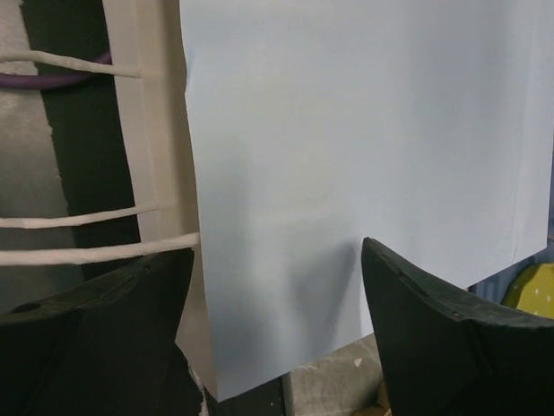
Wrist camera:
Tell me the distance from the camera to the spot at pixel 400,387.
1. 162 mm
2. 452 mm
3. 97 mm
4. 270 mm
Answer: 3
What is the depth separation between the spot at pixel 246,13 and the spot at pixel 150,208, the farther of the two?
1. 105 mm
2. 64 mm
Answer: 1
What's the distance from my viewpoint to the spot at pixel 27,285?
1. 192 mm
2. 46 mm
3. 93 mm
Answer: 1
distance from camera to the spot at pixel 278,333?
1. 77 mm
2. 134 mm
Answer: 2
What's the distance to the spot at pixel 255,182 from the camera position?
1. 170 mm
2. 122 mm
3. 238 mm
Answer: 2
depth from camera for the spot at pixel 482,185
1. 201 mm
2. 103 mm
Answer: 1
